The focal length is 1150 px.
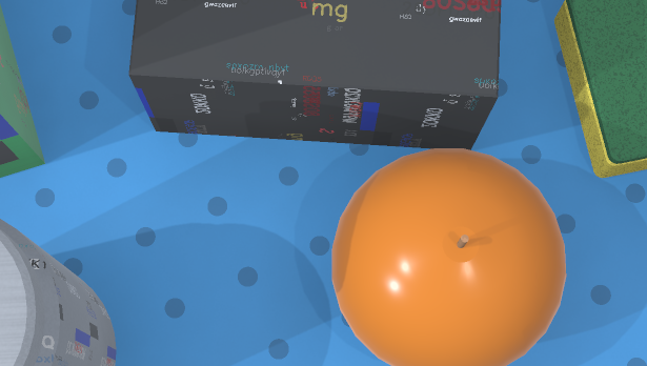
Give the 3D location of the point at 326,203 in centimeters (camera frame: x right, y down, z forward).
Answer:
(0.1, 0.8, 45.2)

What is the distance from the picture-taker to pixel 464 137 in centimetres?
43.8

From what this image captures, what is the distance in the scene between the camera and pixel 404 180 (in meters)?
0.387

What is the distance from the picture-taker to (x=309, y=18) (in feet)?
1.294

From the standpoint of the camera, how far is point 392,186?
387 mm

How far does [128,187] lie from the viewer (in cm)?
45.3

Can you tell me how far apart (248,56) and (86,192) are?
10.3 cm

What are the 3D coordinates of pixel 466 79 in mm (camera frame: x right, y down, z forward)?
(48, -35, 390)

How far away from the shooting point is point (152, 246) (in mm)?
448

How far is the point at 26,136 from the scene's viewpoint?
1.410ft

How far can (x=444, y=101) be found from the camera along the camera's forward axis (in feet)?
1.303

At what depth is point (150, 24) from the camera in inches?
15.49

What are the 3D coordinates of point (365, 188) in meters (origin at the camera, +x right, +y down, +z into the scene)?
(0.015, 0.002, 0.398)
